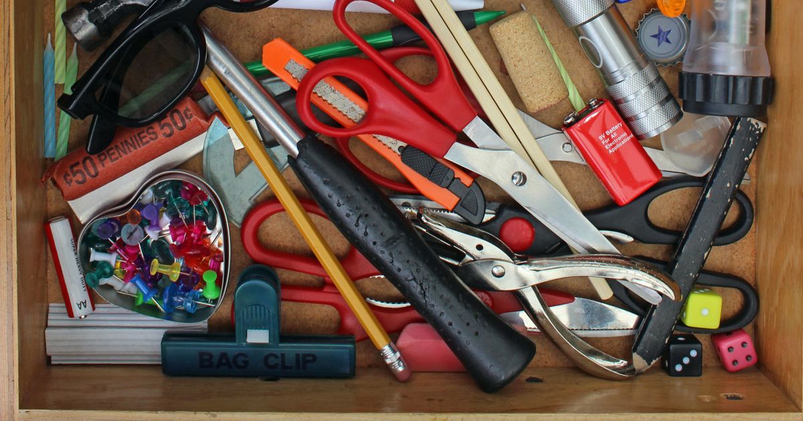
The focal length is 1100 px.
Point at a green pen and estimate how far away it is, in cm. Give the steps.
Location: (378, 42)
Opposite edges: (248, 71), (503, 13)
Size in the image = √((503 − 248)² + (71 − 13)²) = 262 px
Physical size ≈ 13.0 cm
Distance from the camera = focal length × physical size ÷ size in the image = 1100 × 13.0 ÷ 262 = 54.6 cm
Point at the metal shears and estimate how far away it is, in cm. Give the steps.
Location: (401, 312)
Opposite edges: (244, 247), (633, 331)
Size in the image = √((633 − 244)² + (331 − 247)²) = 398 px
Physical size ≈ 20.4 cm
Distance from the camera = focal length × physical size ÷ size in the image = 1100 × 20.4 ÷ 398 = 56.4 cm
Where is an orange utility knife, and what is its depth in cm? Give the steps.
Location: (350, 114)
Opposite edges: (264, 47), (484, 215)
Size in the image = √((484 − 264)² + (215 − 47)²) = 277 px
Physical size ≈ 13.6 cm
Distance from the camera = focal length × physical size ÷ size in the image = 1100 × 13.6 ÷ 277 = 54.0 cm
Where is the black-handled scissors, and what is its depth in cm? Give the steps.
Location: (602, 219)
Opposite edges: (397, 205), (753, 215)
Size in the image = √((753 − 397)² + (215 − 205)²) = 356 px
Physical size ≈ 18.2 cm
Distance from the camera = focal length × physical size ÷ size in the image = 1100 × 18.2 ÷ 356 = 56.2 cm
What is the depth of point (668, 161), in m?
0.56
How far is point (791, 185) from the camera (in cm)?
54.4
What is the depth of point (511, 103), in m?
0.55
